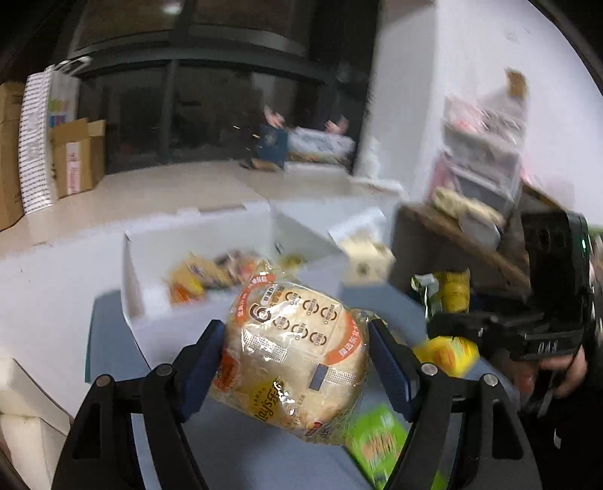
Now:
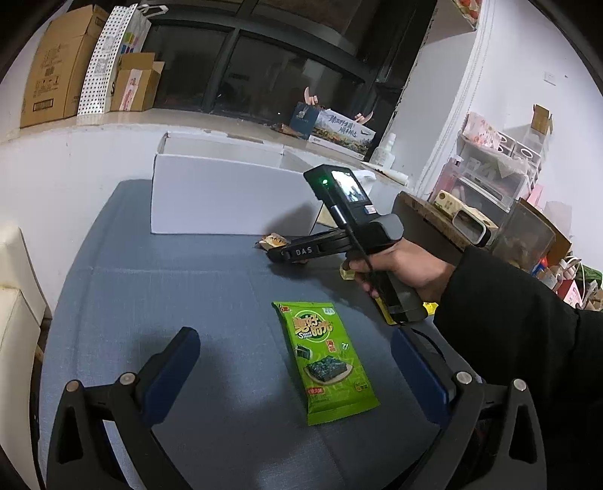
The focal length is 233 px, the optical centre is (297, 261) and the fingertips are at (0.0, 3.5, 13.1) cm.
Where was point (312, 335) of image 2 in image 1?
[381, 460]
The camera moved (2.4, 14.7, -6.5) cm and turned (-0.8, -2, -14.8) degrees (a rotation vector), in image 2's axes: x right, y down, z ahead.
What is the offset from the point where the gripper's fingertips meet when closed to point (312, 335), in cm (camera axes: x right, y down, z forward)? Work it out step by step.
Same point in image 1: (381, 460)
Lens distortion: too large to triangulate
Depth by eye ≈ 23.9 cm
Right of the camera ≈ 1.6 cm
Down from the camera ≈ 7.9 cm
Offset = (right, down, depth) − fingertips = (1.6, 7.9, 23.9) − (0.0, 3.5, 13.1) = (1.6, 4.4, 10.8) cm
Between the fingers? no
